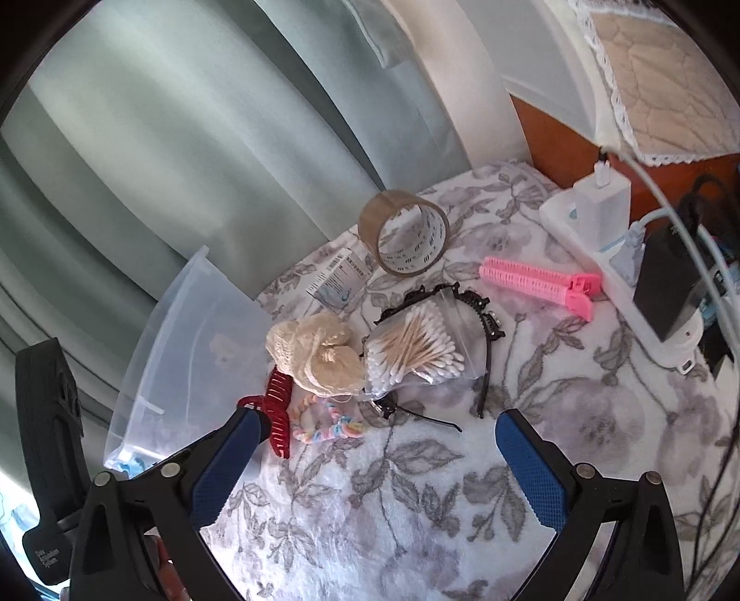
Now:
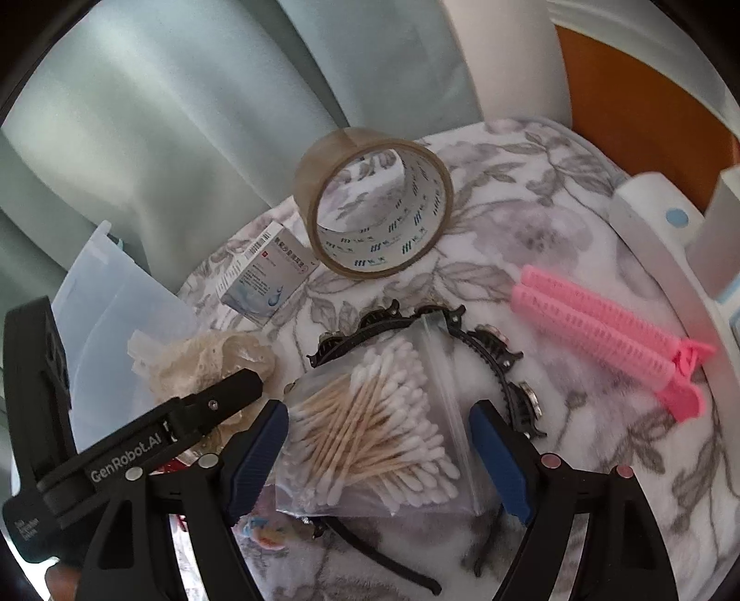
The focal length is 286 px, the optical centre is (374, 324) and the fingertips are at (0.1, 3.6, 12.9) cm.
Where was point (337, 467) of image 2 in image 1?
[400, 362]
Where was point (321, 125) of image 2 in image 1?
[364, 182]
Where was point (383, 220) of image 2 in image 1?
[411, 244]
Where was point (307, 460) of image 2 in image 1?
[383, 361]
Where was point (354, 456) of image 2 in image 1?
[408, 356]
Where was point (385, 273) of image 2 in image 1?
[415, 274]
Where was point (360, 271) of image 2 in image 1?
[402, 273]
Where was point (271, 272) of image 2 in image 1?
[344, 279]
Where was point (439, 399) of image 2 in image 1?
[448, 324]
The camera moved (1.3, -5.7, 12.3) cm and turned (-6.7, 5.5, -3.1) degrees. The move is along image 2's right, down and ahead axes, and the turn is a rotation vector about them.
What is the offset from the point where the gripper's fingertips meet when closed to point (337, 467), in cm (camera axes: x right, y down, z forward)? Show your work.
Match in image 1: (400, 362)
Lens distortion: too large to triangulate
Depth by eye ≈ 10.9 cm
Right of the camera ≈ -1.6 cm
Down from the camera ≈ 6.0 cm
Offset = (right, down, depth) - fingertips = (-1.6, 6.0, 10.9) - (0.1, 3.6, 12.9) = (-1.7, 2.4, -2.0) cm
If I closed now, would that point be between the fingertips? maybe
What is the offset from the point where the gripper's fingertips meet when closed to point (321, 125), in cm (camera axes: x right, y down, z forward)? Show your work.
Match in image 1: (364, 182)
Lens distortion: too large to triangulate
Depth by eye ≈ 20.5 cm
Right of the camera ≈ -4.7 cm
Down from the camera ≈ -17.8 cm
Offset = (right, down, depth) - fingertips = (-4.7, -17.8, 20.5) - (0.1, 3.6, 12.9) = (-4.8, -21.4, 7.6) cm
If I closed now, would that point be between the fingertips? no
